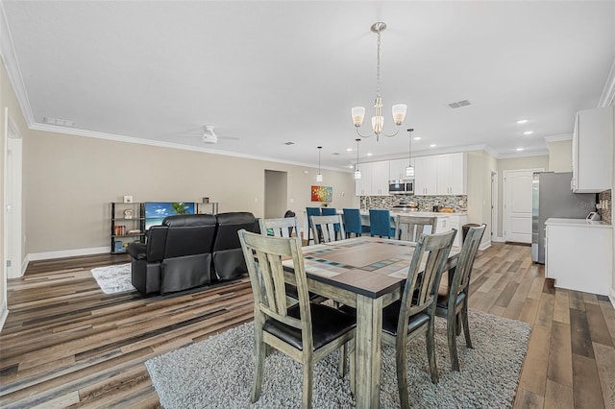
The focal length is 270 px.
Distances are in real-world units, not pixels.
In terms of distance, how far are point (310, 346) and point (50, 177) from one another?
6267mm

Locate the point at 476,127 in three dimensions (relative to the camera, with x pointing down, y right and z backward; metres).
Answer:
(-1.40, 3.05, -4.86)

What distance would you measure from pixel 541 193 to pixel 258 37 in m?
5.62

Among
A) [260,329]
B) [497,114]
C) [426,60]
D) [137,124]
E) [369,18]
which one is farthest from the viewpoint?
[137,124]

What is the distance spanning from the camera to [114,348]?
7.02ft

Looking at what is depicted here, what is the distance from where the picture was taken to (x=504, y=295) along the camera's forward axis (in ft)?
11.1

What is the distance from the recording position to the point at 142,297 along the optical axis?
10.6 ft

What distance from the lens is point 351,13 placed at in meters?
1.95

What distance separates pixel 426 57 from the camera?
2.53 m

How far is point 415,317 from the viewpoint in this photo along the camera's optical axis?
166cm

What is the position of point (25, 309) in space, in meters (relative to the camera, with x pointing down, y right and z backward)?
(1.11, -2.97, -2.83)

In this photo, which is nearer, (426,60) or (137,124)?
(426,60)

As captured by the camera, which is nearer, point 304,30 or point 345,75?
point 304,30

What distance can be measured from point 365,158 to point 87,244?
24.3ft

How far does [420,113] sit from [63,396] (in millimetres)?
4819

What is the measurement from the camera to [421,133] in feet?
17.6

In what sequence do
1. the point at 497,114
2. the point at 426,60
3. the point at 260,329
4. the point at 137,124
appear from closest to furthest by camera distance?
the point at 260,329, the point at 426,60, the point at 497,114, the point at 137,124

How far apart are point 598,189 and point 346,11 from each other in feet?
12.9

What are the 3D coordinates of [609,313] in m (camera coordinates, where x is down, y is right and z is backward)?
(1.16, 3.22, -2.87)

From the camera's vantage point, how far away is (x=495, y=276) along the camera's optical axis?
422 cm

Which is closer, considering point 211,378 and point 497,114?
point 211,378

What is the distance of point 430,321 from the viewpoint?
5.62ft

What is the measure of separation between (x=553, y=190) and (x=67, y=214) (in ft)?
30.1
